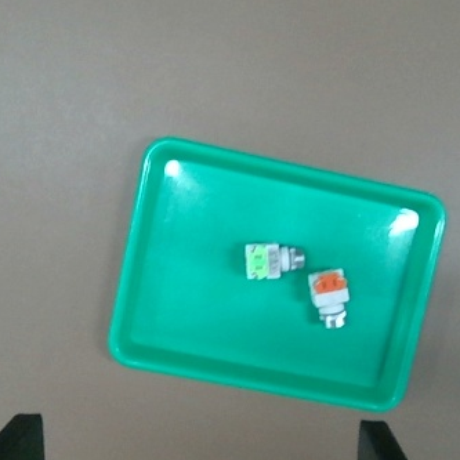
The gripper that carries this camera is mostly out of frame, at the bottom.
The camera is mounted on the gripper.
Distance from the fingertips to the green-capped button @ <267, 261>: 41.8 cm.
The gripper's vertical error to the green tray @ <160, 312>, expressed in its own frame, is 4.8 cm down.
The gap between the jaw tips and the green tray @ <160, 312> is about 44.6 cm.
